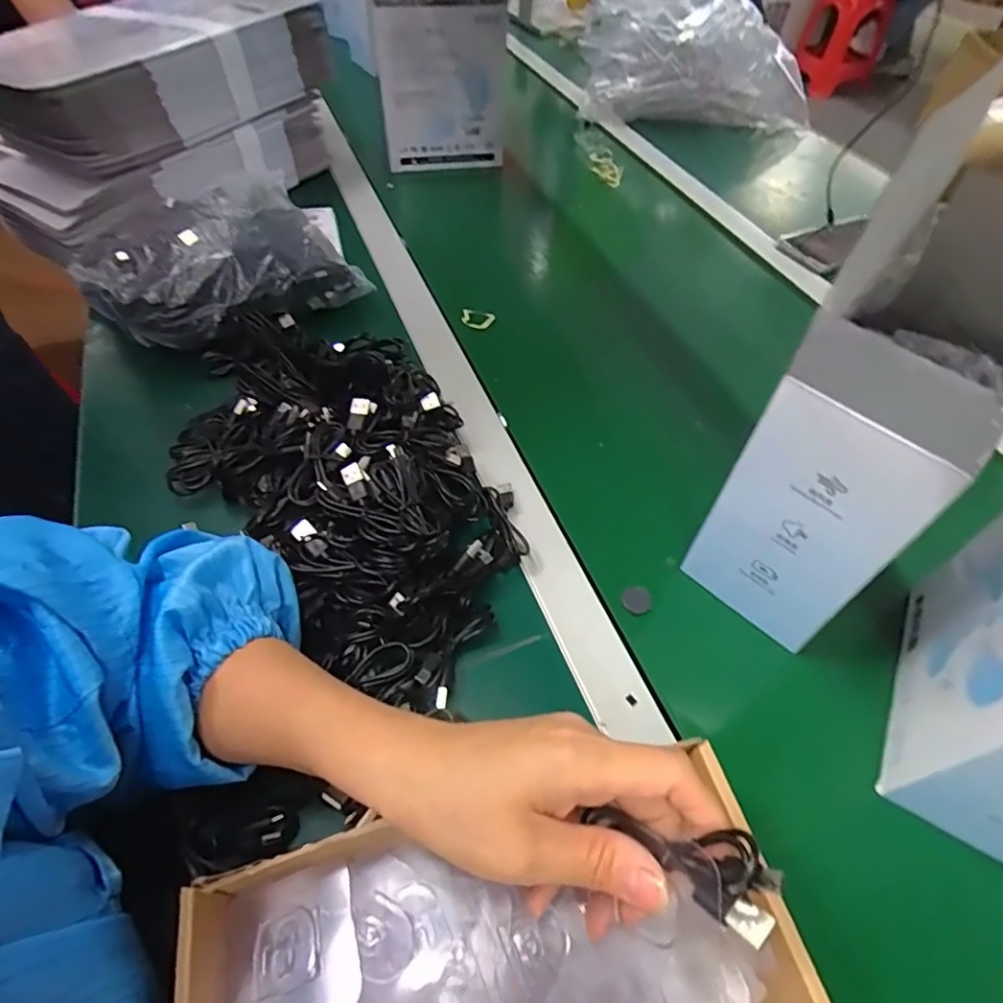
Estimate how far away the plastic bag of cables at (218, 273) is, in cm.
55.9
